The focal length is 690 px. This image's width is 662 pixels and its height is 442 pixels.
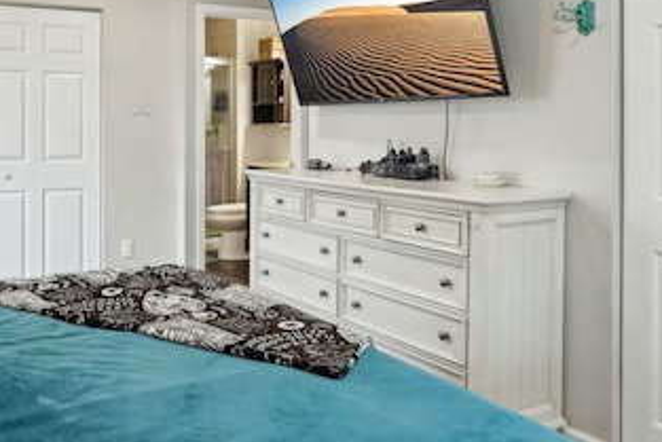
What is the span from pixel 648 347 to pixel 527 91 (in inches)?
42.7

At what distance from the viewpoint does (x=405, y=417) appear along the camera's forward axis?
1490 millimetres

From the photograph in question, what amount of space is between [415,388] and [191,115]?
362 cm

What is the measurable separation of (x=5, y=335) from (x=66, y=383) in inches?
17.1

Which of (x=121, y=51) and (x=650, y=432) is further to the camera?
(x=121, y=51)

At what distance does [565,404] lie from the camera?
3127 millimetres

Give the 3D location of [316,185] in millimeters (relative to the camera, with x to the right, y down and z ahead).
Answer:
(-86, -182, 3433)

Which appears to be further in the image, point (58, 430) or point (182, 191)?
point (182, 191)

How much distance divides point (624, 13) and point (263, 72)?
4069 mm

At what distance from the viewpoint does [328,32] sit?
3694 mm

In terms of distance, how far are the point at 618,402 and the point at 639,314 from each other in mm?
358

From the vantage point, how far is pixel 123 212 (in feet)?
15.9

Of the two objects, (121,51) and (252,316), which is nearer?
(252,316)

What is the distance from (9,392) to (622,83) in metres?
2.42

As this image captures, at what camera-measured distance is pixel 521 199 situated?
9.12 feet

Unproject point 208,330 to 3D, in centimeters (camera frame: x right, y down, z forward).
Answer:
(-34, 30, 191)

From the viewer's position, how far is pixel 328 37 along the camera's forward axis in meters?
3.71

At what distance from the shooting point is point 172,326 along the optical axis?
1.94 metres

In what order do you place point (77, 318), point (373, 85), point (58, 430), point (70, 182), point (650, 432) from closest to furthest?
point (58, 430) → point (77, 318) → point (650, 432) → point (373, 85) → point (70, 182)

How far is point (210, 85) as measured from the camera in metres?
6.73

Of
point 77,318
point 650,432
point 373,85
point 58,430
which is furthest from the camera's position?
point 373,85

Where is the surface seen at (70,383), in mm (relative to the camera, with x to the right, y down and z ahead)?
(-582, 364, 1519)

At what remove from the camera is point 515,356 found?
294 cm
